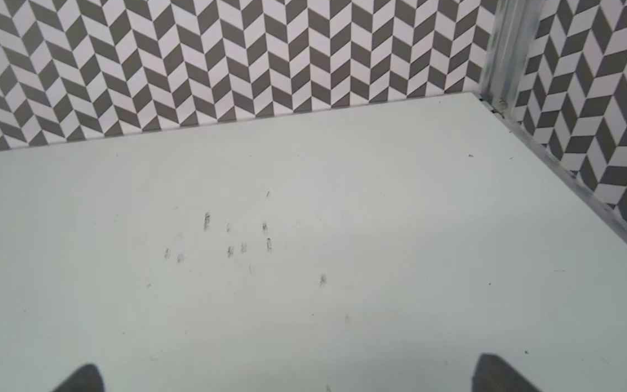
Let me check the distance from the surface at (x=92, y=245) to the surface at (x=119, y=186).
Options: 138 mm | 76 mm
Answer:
76 mm
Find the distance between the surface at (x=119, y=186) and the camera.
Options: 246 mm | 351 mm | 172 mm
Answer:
351 mm
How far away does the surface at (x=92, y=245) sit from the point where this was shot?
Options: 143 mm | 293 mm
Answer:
293 mm
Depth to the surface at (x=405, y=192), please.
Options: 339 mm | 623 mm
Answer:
339 mm
